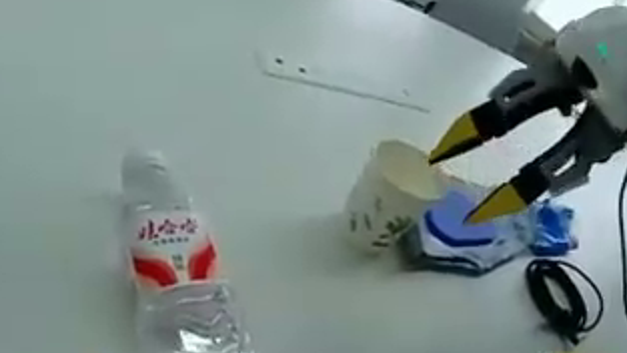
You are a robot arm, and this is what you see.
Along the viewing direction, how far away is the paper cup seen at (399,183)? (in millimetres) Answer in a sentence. The paper cup seen at (399,183) lies at roughly 311mm from the camera.
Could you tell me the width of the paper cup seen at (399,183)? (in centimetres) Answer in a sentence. The real-world width of the paper cup seen at (399,183) is close to 5.5cm.
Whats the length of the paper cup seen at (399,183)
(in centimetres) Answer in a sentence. The longest visible dimension of the paper cup seen at (399,183) is 9.0cm.
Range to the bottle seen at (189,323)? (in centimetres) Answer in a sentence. The camera sees the bottle seen at (189,323) at a depth of 19.2cm.
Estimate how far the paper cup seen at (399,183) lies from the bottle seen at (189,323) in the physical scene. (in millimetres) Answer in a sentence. The real-world distance between the bottle seen at (189,323) and the paper cup seen at (399,183) is approximately 181mm.
